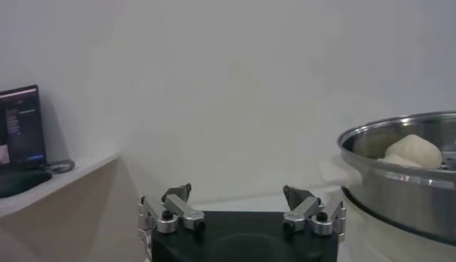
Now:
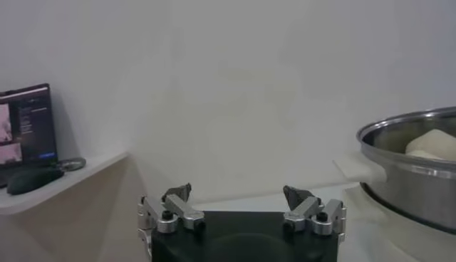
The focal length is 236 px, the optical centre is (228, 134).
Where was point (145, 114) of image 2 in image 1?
[135, 116]
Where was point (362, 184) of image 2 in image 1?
[342, 187]
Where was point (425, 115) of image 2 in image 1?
[402, 121]
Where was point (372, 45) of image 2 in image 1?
[357, 51]
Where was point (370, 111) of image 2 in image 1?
[355, 115]
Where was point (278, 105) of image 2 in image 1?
[266, 109]
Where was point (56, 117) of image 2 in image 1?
[45, 118]
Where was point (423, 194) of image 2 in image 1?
[394, 197]
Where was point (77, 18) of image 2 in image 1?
[66, 19]
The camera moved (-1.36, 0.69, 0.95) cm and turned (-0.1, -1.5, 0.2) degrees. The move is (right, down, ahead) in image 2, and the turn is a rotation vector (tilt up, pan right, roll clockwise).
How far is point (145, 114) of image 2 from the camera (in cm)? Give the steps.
In image 1: (135, 116)
Lens distortion: small
Corrected for the turn = (135, 116) rotated by (0.1, 1.5, -0.2) degrees = (142, 116)
Disparity in x = 142 - 145 = -3 px, too small to triangulate
Estimated depth ≈ 71.9 cm
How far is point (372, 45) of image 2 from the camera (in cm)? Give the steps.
In image 1: (357, 51)
Lens distortion: small
Corrected for the turn = (357, 51) rotated by (0.1, 1.5, -0.2) degrees = (365, 49)
Disparity in x = 365 - 372 = -7 px, too small to triangulate
Estimated depth ≈ 58.8 cm
